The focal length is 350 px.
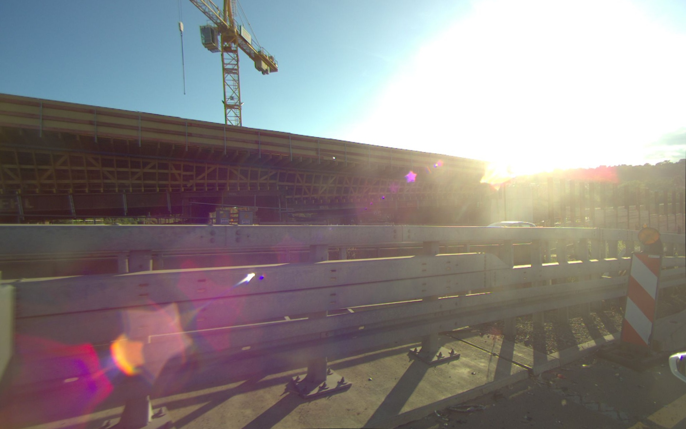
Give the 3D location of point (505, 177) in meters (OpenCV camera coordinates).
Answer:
(13.71, -3.25, 30.27)

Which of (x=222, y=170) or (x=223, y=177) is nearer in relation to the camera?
(x=223, y=177)

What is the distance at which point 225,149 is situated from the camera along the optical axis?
61.1 ft

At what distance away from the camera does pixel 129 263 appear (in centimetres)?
220

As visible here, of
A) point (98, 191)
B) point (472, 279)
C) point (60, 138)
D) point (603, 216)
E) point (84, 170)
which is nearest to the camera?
point (472, 279)

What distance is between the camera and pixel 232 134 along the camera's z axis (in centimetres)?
1828

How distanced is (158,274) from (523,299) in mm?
6072

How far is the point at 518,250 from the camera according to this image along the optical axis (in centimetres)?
1292

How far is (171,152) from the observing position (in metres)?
19.0

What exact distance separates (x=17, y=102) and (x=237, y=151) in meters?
8.91

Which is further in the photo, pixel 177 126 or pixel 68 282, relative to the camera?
pixel 177 126

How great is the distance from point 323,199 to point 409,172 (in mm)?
6559

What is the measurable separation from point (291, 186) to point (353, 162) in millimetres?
5262

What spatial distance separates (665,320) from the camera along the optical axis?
4.39 meters

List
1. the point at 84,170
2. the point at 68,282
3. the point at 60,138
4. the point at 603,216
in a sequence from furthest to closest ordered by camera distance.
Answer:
the point at 603,216, the point at 84,170, the point at 60,138, the point at 68,282

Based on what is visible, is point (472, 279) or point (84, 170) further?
point (84, 170)

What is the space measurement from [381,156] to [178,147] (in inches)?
480

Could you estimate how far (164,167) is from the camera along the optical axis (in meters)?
18.7

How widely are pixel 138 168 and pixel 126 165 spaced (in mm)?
2082

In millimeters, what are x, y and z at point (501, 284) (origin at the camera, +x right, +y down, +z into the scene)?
(1787, 744, 4026)

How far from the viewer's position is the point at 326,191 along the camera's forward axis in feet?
81.0

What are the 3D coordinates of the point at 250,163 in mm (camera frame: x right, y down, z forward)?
(-5476, -2962, 20300)

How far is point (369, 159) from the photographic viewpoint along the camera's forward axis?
2281cm
